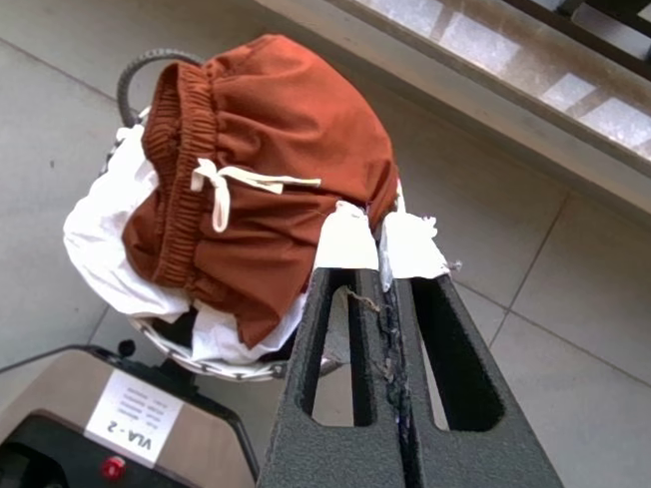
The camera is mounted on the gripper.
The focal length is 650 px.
### Farther one, the rust-brown garment at (x=268, y=172) or the laundry basket at (x=208, y=362)?
laundry basket

### With pixel (x=175, y=355) as zero, what's the depth of pixel (x=604, y=202) in mm?
376

### How far apart are the rust-brown garment at (x=268, y=172) and the laundry basket at (x=208, y=362) in real space, point to point in mm?
253

### 700 mm: is pixel (x=51, y=180) farther than that from the camera? Write 1 for yes and 0 for no.
1

### What's the range from the camera to pixel (x=72, y=393) in mm?
855

### whats closer to the camera pixel (x=232, y=190) or pixel (x=42, y=140)
pixel (x=232, y=190)

### From pixel (x=72, y=393), how far is pixel (x=42, y=140) in mm?
516

### What depth would a depth sensor at the camera report for pixel (x=63, y=416) in mm?
853

